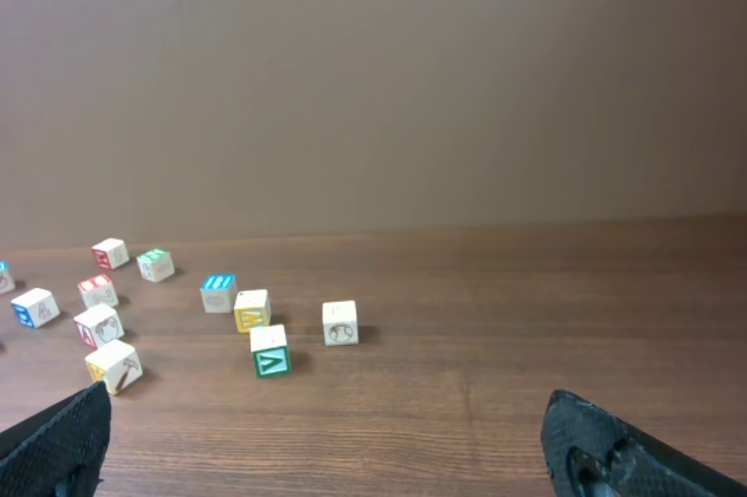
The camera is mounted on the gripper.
finger-to-small wooden cube at 114,363 gap ... 329 mm
the green-faced cube at 270,357 left-right relation to gripper ... left
fingertip plane to the green-faced cube at 270,357 ... 228 mm
